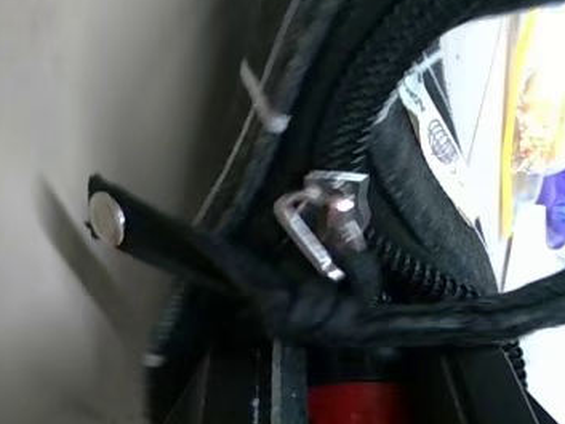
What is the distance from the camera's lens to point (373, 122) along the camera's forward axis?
76mm

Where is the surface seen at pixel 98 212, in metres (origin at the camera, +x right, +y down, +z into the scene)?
(-0.025, 0.000, 0.087)

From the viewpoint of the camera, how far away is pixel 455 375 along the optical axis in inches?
2.76

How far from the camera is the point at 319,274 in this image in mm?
75

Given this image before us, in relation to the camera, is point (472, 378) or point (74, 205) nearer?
point (472, 378)

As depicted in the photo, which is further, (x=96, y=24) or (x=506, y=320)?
(x=96, y=24)

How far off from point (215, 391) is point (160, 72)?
0.071m

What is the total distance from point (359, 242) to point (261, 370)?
0.063ft

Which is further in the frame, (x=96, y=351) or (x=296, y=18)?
(x=96, y=351)

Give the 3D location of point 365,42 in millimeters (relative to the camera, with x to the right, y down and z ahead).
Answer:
(9, -19, 72)

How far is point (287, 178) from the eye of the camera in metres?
0.077

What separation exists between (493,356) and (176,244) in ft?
0.131

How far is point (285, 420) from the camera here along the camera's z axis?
2.53 inches

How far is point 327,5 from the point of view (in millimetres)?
72

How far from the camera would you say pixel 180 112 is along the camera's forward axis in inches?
4.88

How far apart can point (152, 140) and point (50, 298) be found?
0.036m

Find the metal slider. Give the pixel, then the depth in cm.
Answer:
[319, 226], 7.5 cm

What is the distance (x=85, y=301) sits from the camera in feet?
0.329
